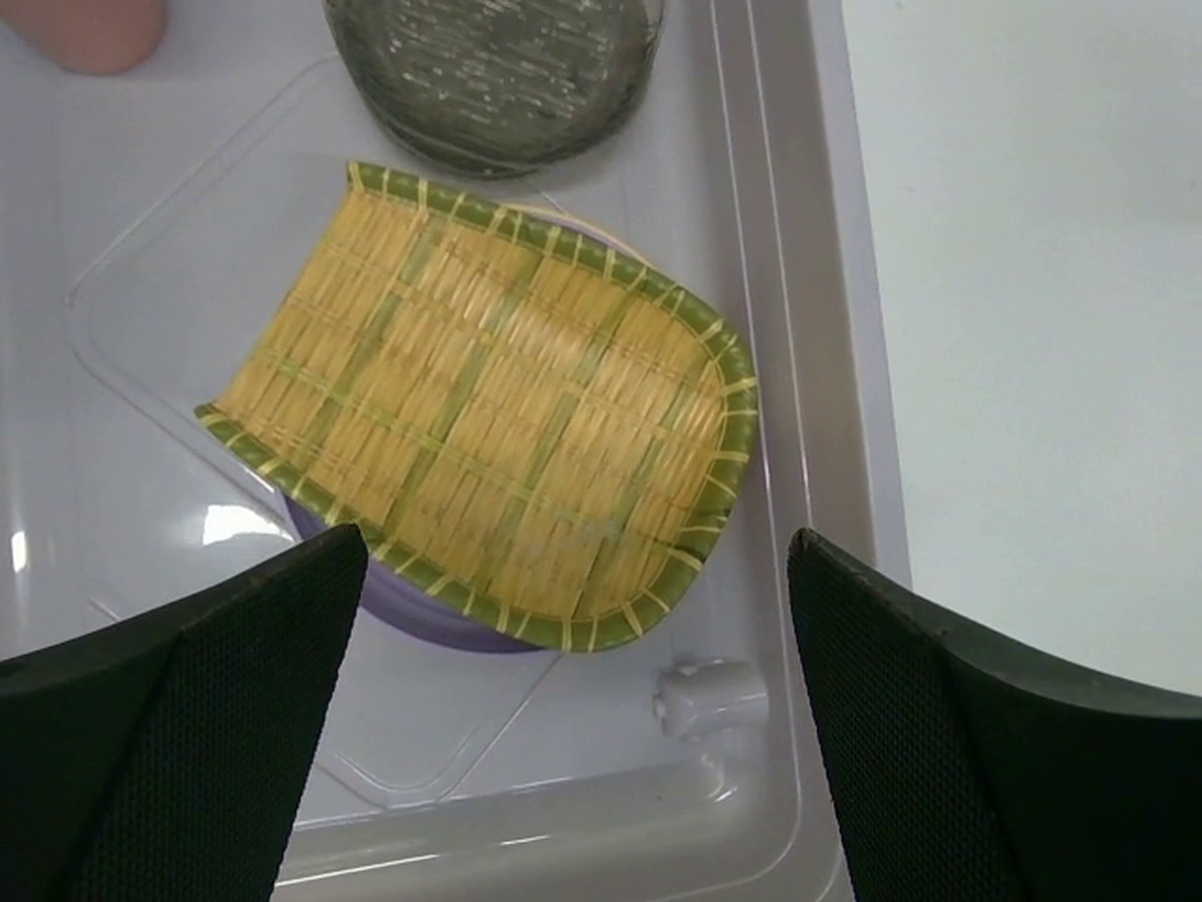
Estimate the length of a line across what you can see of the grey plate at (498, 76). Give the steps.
True span ~ 13.2 cm
Edge pixels: (359, 89), (643, 89)
Span in pixels = 643 - 359 = 284 px
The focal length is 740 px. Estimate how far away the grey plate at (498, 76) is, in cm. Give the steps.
Depth = focal length * true span / span in pixels = 740 * 13.2 / 284 = 34.4 cm
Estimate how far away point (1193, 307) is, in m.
0.440
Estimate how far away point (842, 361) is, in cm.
28.1
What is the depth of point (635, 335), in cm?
33.6
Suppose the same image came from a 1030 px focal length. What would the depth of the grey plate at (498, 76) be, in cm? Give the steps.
Depth = focal length * true span / span in pixels = 1030 * 13.2 / 284 = 47.9 cm
